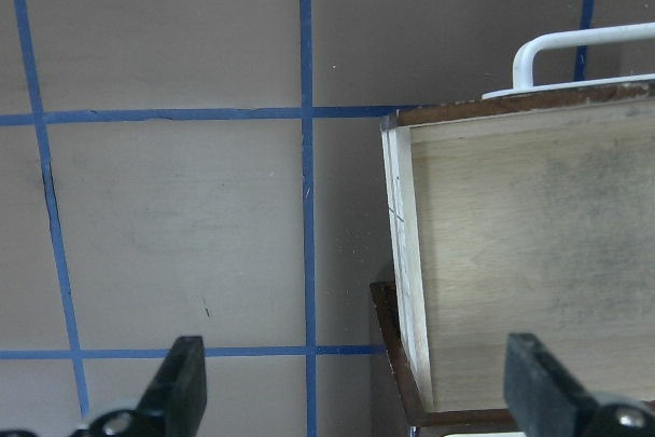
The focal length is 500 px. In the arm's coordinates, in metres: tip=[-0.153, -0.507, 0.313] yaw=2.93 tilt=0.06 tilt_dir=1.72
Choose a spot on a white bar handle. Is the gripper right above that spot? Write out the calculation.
White bar handle: pixel (558, 38)
Going straight down, the gripper lands at: (331, 170)
Gap right in the picture ≈ 0.134 m
Gap up in the picture ≈ 0.100 m
Picture right, in the arm's axes = (cos(yaw), sin(yaw)) = (cos(2.93), sin(2.93)) = (-0.978, 0.210)
Picture up, in the arm's axes = (-sin(yaw), cos(yaw)) = (-0.210, -0.978)
Move = gap right × picture right + gap up × picture up = 0.134 × (-0.978, 0.210) + 0.100 × (-0.210, -0.978) = (-0.152, -0.070) m
Goal = tip + move = (-0.153, -0.507) + (-0.152, -0.070) = (-0.305, -0.577) m
Length of the move = √((-0.152)² + (-0.070)²) = 0.167 m
Lined up (within 0.02 m)? 0.167 ≥ 0.02, so no
